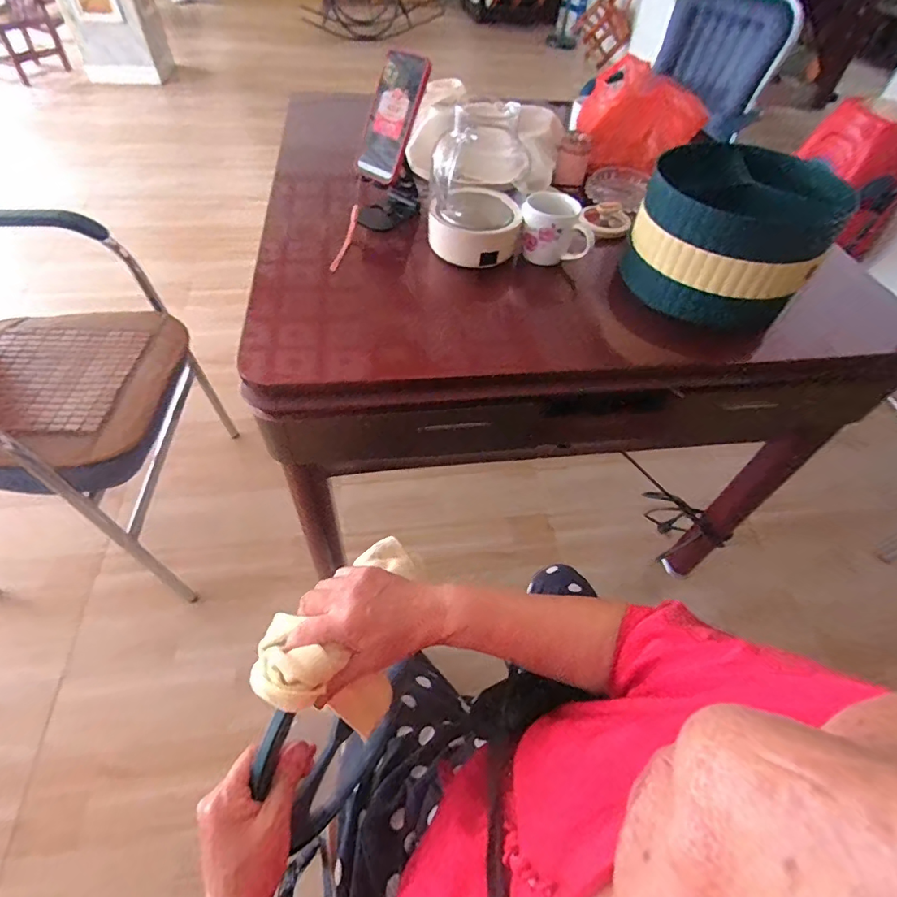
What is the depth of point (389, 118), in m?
0.681
